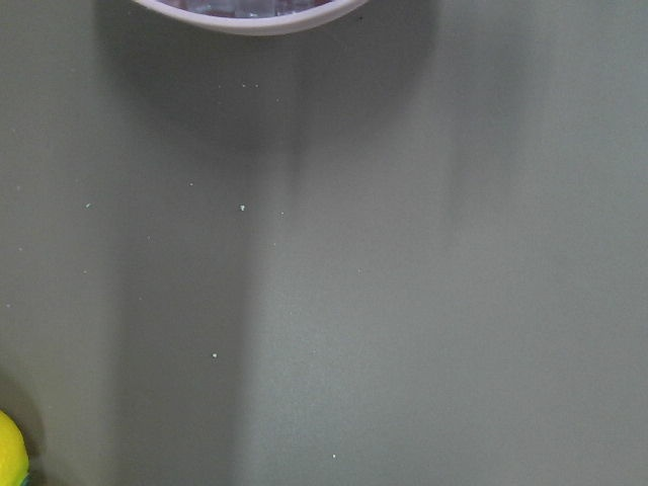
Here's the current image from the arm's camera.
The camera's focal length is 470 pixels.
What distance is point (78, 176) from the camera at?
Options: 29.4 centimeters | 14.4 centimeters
29.4 centimeters
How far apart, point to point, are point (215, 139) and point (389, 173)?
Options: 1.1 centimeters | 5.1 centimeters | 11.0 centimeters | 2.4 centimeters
11.0 centimeters
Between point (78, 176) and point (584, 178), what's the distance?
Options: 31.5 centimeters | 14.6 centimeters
31.5 centimeters
